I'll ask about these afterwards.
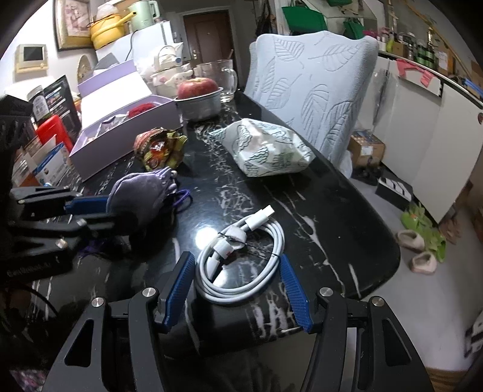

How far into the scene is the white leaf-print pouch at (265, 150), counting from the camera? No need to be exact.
156 mm
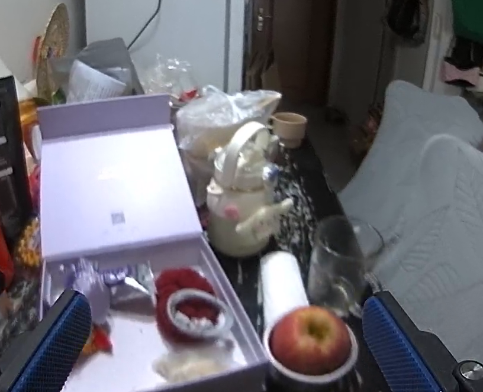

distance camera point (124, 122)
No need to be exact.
574 mm
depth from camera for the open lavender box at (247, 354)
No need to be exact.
376 mm
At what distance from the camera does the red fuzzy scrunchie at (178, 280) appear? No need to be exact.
428 mm
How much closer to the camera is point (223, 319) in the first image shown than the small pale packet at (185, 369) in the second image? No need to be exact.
231 mm
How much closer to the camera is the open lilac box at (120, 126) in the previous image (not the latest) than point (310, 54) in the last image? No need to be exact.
3460 mm
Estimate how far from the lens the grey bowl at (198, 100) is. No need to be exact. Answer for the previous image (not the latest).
278 mm
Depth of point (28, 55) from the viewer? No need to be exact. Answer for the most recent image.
812 mm
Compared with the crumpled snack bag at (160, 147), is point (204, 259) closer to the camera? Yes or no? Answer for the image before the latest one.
yes
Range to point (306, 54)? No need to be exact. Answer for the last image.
3711 mm
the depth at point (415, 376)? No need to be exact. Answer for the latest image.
77 mm
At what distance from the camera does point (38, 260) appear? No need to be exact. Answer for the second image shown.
455 mm
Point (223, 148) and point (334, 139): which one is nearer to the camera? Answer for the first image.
point (223, 148)
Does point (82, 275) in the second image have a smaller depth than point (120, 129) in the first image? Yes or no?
no
